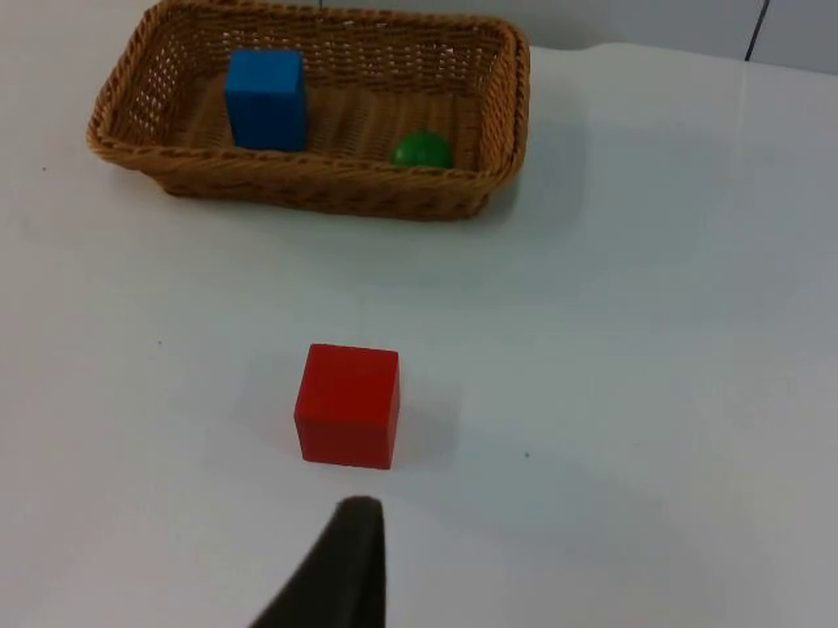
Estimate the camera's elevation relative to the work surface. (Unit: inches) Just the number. 15.4
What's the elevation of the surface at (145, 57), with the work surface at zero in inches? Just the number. 2.3
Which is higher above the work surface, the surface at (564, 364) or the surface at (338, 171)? surface at (338, 171)
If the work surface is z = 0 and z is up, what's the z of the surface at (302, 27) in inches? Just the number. 2.2
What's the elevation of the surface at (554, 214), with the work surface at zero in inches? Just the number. 0.0
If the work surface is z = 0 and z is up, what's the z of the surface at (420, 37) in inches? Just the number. 2.2
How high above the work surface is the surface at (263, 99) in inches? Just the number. 2.4
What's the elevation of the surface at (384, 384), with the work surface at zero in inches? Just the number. 2.0
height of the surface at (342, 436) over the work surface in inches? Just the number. 1.4
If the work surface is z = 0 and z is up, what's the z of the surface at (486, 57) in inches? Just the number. 1.7
